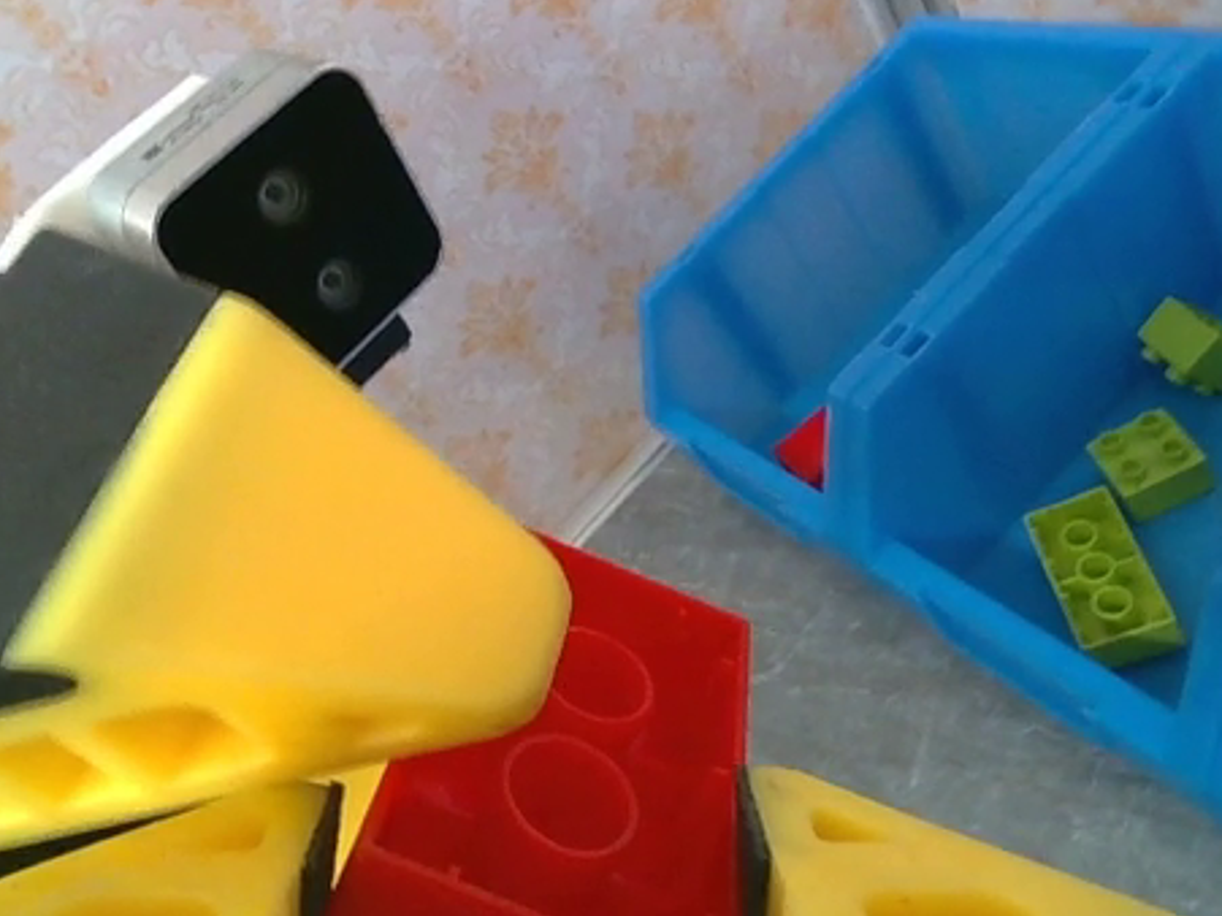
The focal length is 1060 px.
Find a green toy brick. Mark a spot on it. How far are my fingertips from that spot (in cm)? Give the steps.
Where the fingertips would meet: pixel (540, 828), depth ≈ 9.3 cm
Green toy brick: pixel (1117, 613), depth ≈ 38.6 cm
Forward = object depth - fingertip depth = 38.6 - 9.3 = 29.3 cm
Right of the fingertips ≈ 21.3 cm
Down from the fingertips ≈ 3.2 cm
Total distance = sqrt(forward^2 + right^2 + down^2) = sqrt(29.3^2 + 21.3^2 + 3.2^2) = 36.4 cm
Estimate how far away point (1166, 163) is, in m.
0.41
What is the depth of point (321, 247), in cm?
16.9
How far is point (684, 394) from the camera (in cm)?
53.9
